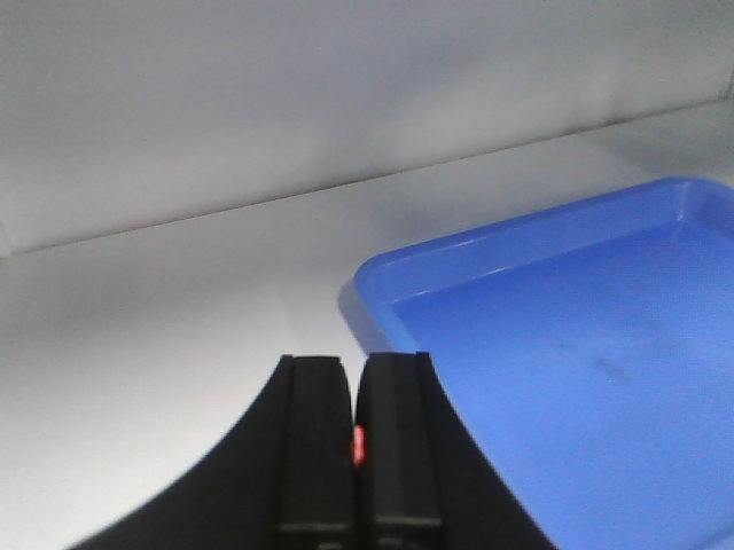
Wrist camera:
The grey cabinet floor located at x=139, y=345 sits 38.6cm from the camera.
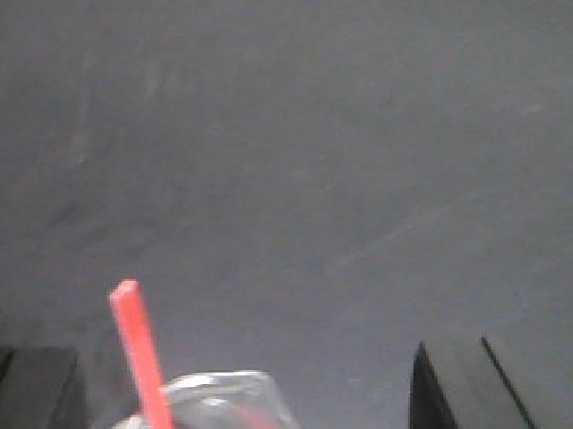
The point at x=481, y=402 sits 9.6cm from the camera.
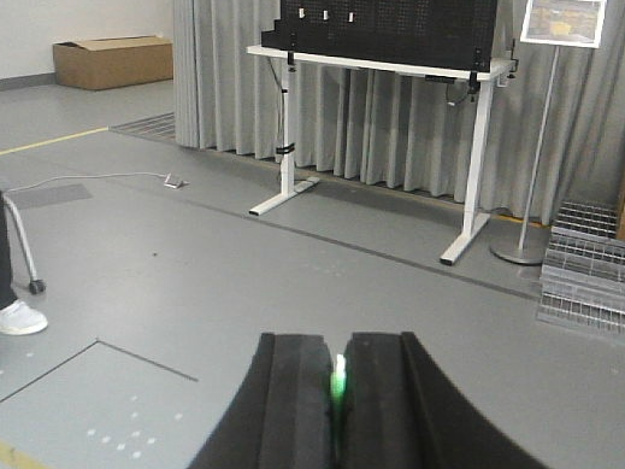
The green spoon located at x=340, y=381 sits 10.3cm from the camera.
